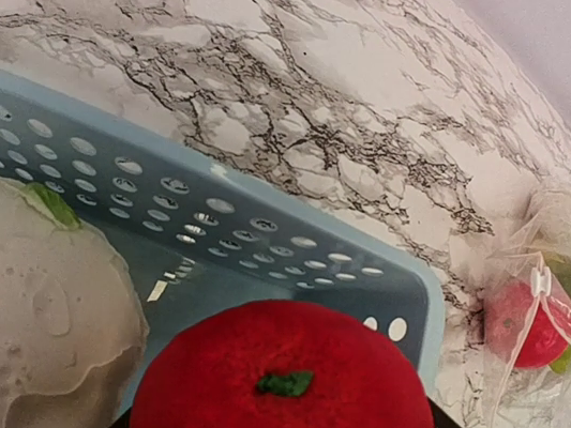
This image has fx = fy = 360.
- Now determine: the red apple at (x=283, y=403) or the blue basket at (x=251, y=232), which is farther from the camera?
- the blue basket
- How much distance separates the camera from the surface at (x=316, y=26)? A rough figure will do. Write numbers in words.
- two hundred fifty millimetres
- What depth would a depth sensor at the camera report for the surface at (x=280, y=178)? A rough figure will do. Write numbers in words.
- two hundred three millimetres
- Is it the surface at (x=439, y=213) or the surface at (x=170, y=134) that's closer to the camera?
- the surface at (x=170, y=134)
